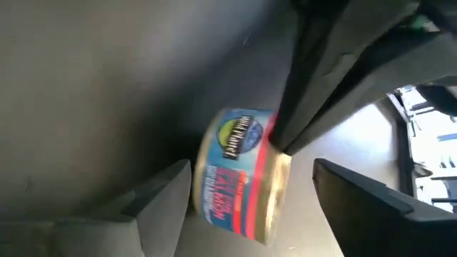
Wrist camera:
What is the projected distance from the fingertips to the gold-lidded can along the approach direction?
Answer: 0.8 cm
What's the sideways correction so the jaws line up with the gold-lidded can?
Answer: 0.5 cm to the left
